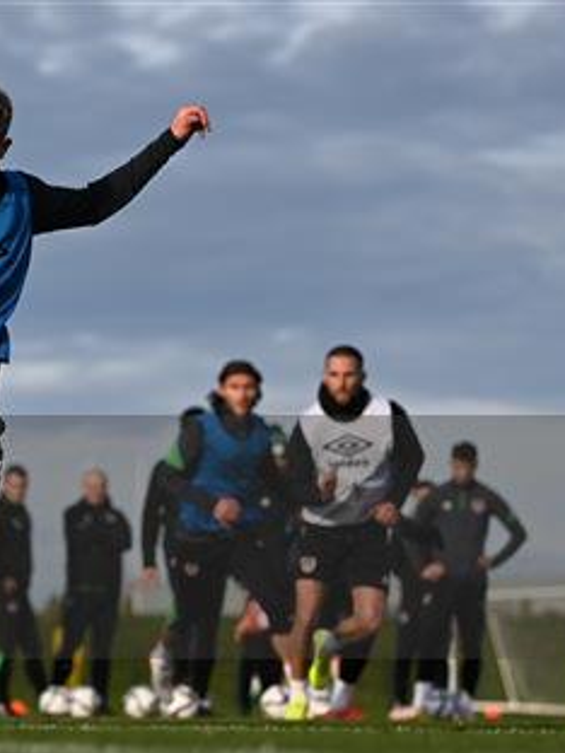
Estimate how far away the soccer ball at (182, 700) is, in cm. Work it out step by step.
Edges: (162, 702), (203, 702)
True size ~ 32.1 cm
Apparent size = 203 - 162 = 41 px
Focal length ~ 2410 px
Distance = focal length * true size / apparent size = 2410 * 32.1 / 41 = 1886.9 cm
